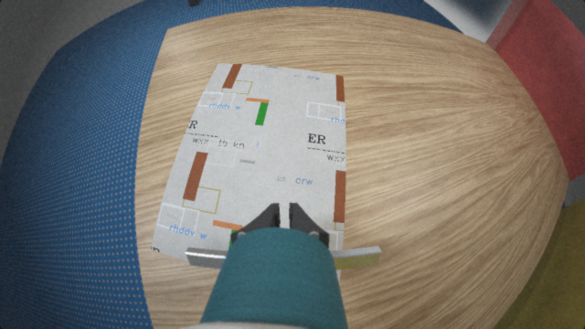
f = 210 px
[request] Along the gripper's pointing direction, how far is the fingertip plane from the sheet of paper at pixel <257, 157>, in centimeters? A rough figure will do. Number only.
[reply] 10
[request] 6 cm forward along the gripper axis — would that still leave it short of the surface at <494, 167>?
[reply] Yes
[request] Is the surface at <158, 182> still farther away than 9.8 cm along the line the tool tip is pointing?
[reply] No
